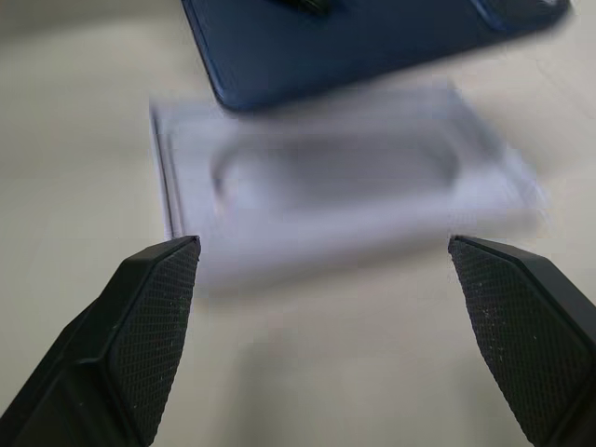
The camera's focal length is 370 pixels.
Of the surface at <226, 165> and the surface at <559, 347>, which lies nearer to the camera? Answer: Looks like the surface at <559, 347>.
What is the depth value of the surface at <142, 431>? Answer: Roughly 6.5 cm.
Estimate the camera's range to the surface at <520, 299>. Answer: The depth is 7.2 cm.
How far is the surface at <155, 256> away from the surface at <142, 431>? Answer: About 3.2 cm, straight-line.
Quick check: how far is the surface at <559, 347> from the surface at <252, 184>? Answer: Straight line: 14.5 cm.
